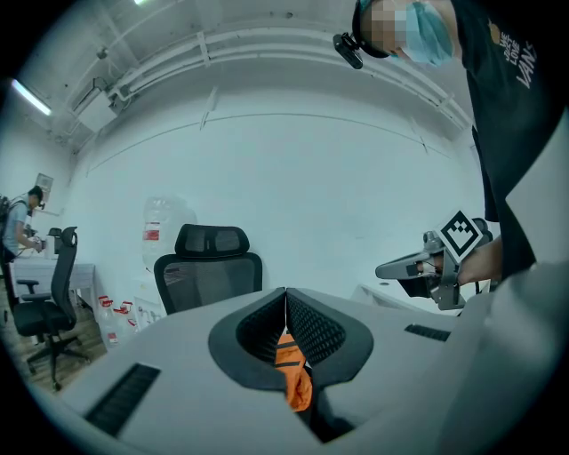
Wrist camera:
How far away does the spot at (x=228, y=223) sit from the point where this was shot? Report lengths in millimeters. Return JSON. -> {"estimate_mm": 845}
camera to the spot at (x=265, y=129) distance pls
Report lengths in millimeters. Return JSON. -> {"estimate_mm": 977}
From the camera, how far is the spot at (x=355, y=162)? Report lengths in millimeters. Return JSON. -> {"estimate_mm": 979}
